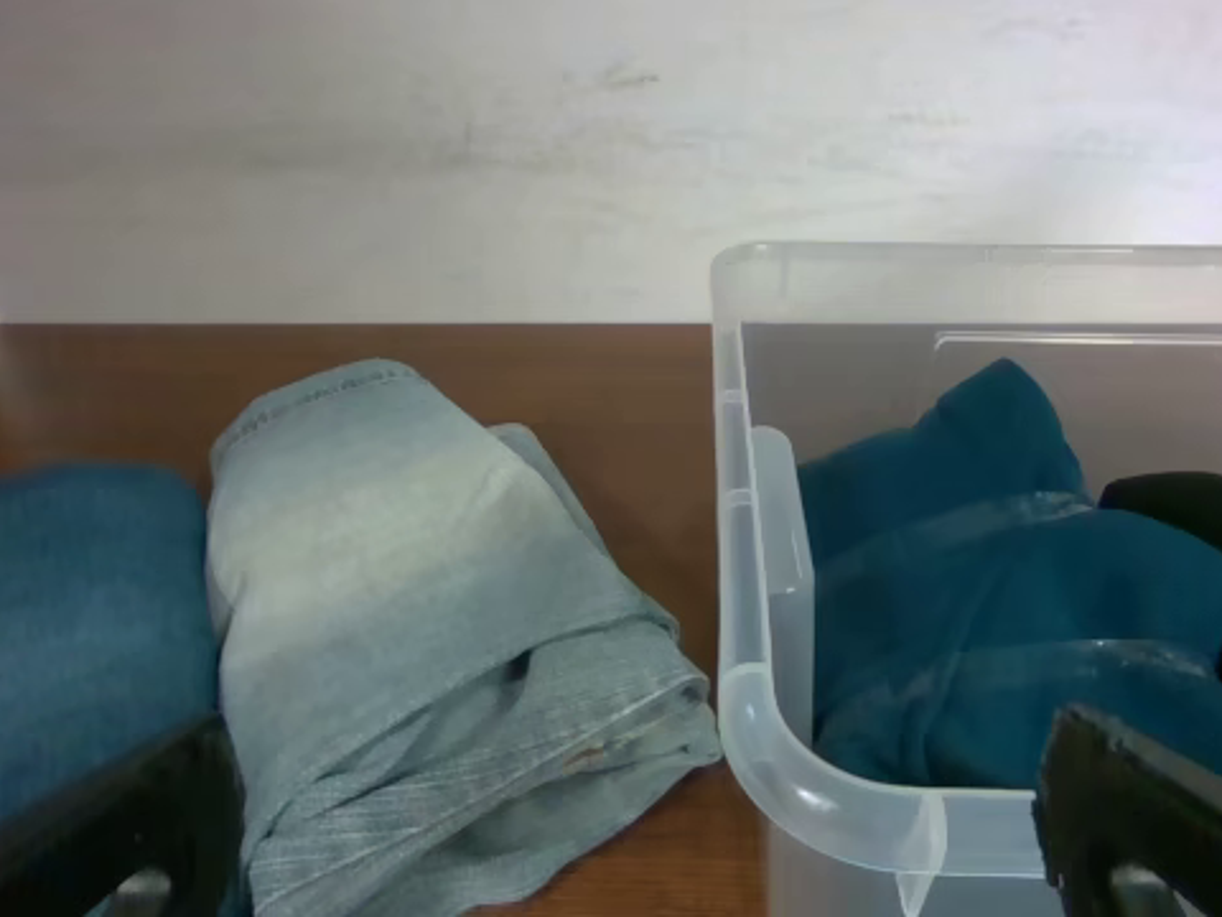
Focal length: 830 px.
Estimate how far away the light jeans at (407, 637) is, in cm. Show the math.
Physical span ~ 15.0 cm
Opposite edges: (222, 663), (656, 604)
Span in the image = sqrt((656 - 222)**2 + (663 - 604)**2) = 438 px
Depth = focal length * physical span / span in the image = 830 * 15.0 / 438 = 28.4 cm
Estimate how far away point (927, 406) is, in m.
0.374
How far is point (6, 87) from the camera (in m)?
0.554
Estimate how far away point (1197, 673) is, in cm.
23.2
